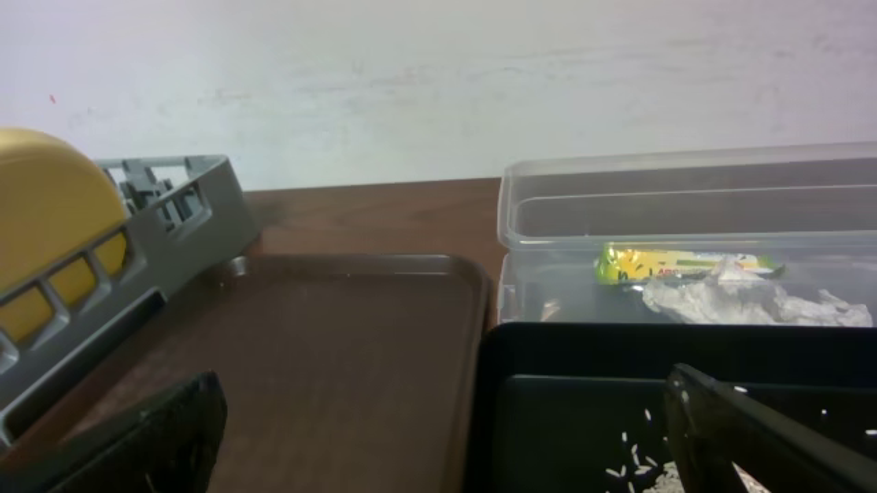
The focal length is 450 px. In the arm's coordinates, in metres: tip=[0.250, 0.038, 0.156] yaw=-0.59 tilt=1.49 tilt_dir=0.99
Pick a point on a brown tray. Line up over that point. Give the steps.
Brown tray: pixel (336, 336)
Where the gripper would land: below the picture
Gap right in the picture ≈ -0.107 m
Gap up in the picture ≈ 0.219 m
Picture right, in the arm's axes = (cos(yaw), sin(yaw)) = (cos(-0.59), sin(-0.59)) = (0.831, -0.556)
Picture up, in the arm's axes = (-sin(yaw), cos(yaw)) = (0.556, 0.831)
Move = gap right × picture right + gap up × picture up = -0.107 × (0.831, -0.556) + 0.219 × (0.556, 0.831) = (0.033, 0.241) m
New position = tip + move = (0.250, 0.038) + (0.033, 0.241) = (0.283, 0.279) m
Length of the move = √(0.033² + 0.241²) = 0.243 m
Lined up before moving (within 0.02 m)? 0.243 ≥ 0.02, so no
